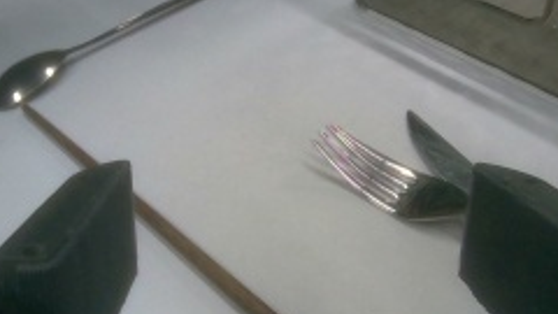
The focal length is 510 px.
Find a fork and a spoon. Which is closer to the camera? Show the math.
Fork: at (408, 194), depth ≈ 19.8 cm
Spoon: at (33, 73), depth ≈ 29.0 cm
Comparison: 19.8 < 29.0
Answer: fork
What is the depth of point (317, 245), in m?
0.189
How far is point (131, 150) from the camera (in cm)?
24.0
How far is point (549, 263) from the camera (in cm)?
7.6
